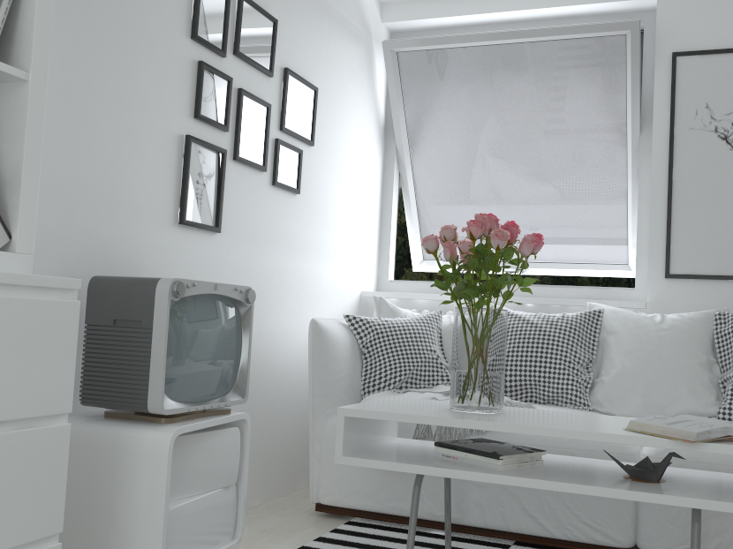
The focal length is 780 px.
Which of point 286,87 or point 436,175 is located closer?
point 286,87

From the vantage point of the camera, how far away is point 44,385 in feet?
5.14

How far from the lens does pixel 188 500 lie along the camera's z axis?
2.09 m

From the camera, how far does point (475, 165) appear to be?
424cm

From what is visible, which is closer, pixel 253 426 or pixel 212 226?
pixel 212 226

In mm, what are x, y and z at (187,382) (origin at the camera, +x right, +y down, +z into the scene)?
(-475, 288, 2106)

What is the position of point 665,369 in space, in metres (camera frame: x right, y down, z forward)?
(1.18, 0.37, 3.03)

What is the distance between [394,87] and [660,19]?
4.48 feet

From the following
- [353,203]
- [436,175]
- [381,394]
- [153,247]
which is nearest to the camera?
[153,247]

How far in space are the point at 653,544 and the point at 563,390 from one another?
29.7 inches

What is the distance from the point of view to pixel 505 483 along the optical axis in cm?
206

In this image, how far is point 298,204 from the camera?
3.44 meters

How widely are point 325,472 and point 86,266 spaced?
1251 mm

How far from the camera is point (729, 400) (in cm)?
289

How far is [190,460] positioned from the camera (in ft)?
6.97

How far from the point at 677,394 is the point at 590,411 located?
34 centimetres

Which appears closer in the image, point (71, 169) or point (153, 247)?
point (71, 169)

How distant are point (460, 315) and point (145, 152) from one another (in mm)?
1114

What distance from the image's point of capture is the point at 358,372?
3248mm

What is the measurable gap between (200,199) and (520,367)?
1.48 meters

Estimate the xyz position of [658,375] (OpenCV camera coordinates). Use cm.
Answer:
(115, 40, 303)

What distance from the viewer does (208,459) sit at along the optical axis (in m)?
2.19

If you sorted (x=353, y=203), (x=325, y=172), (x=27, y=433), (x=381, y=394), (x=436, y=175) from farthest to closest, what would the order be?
(x=436, y=175)
(x=353, y=203)
(x=325, y=172)
(x=381, y=394)
(x=27, y=433)
